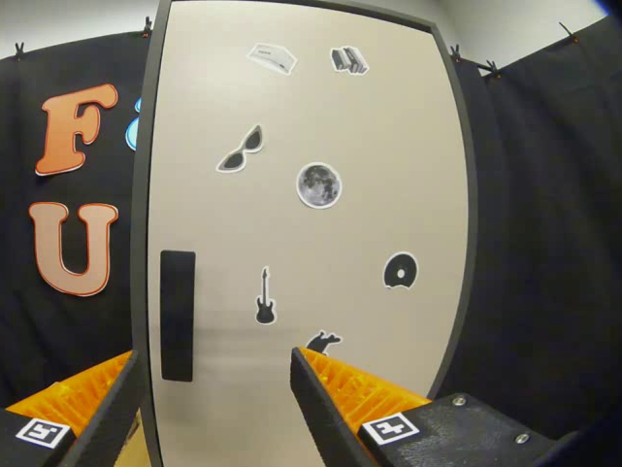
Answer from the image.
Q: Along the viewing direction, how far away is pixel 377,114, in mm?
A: approx. 308 millimeters
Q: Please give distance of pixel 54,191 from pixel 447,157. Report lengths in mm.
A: approx. 903 millimeters
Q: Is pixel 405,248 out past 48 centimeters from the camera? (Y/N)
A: N
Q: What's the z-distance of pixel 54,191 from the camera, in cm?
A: approx. 65.0 centimeters
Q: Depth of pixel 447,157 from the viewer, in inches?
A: approx. 13.0 inches
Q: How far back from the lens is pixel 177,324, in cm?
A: approx. 26.8 centimeters
